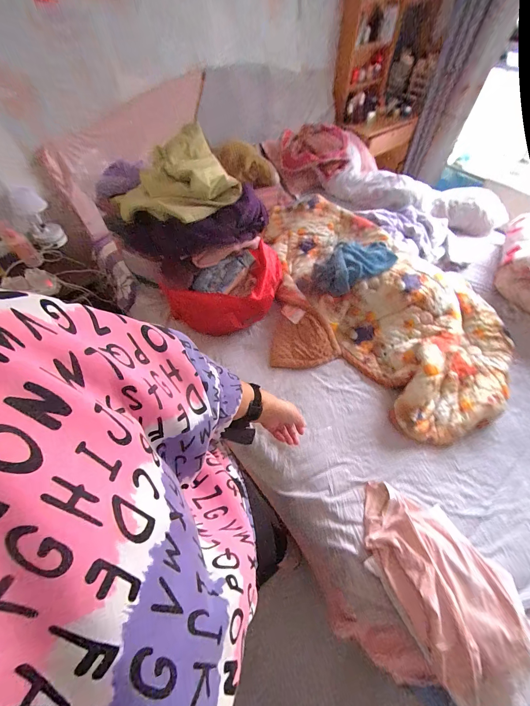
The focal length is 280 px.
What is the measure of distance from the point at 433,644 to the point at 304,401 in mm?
643

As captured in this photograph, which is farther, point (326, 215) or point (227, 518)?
point (326, 215)

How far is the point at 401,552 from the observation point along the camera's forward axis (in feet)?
2.27

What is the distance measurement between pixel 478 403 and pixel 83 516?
3.589 ft

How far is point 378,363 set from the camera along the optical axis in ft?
3.46

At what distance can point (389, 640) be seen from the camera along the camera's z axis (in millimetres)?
688

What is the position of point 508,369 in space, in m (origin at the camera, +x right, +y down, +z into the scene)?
(0.842, 0.059, 0.974)

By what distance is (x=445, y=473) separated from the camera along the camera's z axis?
857 mm

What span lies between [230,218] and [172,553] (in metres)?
0.94

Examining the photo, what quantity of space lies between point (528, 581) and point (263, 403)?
0.83 meters

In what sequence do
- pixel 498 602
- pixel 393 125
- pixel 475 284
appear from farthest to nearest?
1. pixel 393 125
2. pixel 475 284
3. pixel 498 602

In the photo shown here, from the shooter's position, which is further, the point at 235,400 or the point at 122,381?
the point at 235,400

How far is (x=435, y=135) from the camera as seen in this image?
6.628 ft

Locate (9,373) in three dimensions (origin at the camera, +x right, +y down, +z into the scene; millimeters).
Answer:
(-126, 10, 139)

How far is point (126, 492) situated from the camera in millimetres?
169

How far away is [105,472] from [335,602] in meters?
0.92

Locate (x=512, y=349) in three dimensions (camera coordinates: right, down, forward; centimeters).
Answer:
(91.1, -1.2, 103.9)

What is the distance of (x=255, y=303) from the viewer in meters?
1.07

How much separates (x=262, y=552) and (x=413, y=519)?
64.4cm

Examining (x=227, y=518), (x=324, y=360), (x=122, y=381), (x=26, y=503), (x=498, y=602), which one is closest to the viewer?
(x=26, y=503)

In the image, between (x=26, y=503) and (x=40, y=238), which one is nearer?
(x=26, y=503)

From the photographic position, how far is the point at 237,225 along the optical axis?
953mm

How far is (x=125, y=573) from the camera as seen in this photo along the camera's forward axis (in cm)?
14.5
